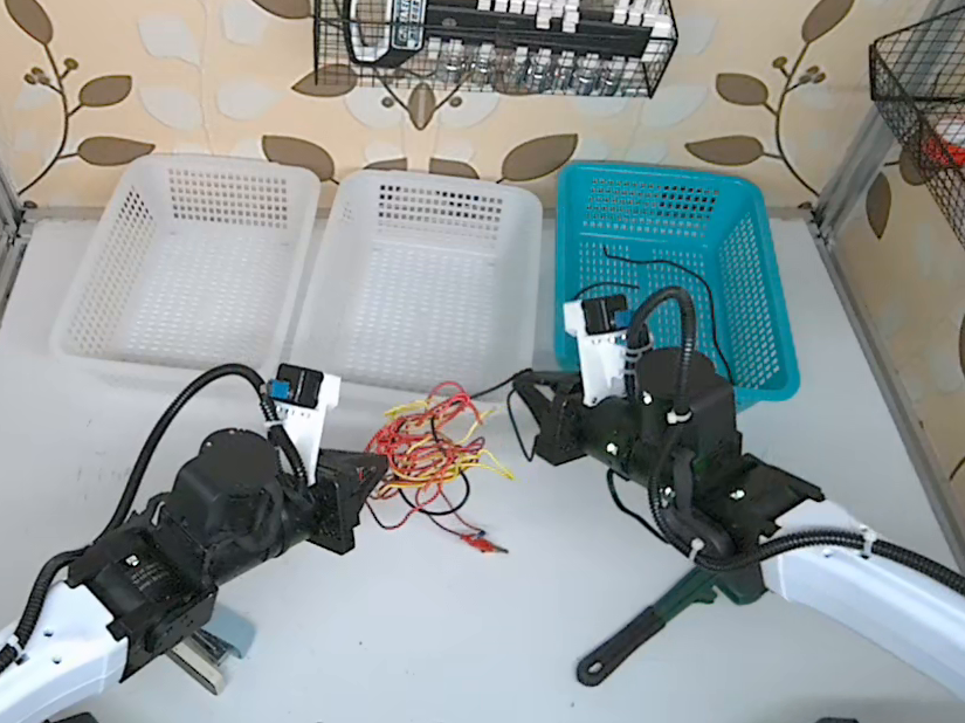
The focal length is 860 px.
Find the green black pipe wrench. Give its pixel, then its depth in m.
(682, 597), 0.865 m
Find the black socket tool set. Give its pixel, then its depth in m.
(393, 15), 0.855 m
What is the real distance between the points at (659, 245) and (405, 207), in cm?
35.6
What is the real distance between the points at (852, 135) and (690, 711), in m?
0.780
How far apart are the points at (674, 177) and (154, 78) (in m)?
0.682
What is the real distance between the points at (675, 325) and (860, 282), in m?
0.319
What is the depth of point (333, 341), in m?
1.071
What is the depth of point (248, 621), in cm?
87.7
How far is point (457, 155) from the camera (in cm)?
117.9
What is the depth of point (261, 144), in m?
1.171
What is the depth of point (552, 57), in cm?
88.3
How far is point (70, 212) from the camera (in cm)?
122.8
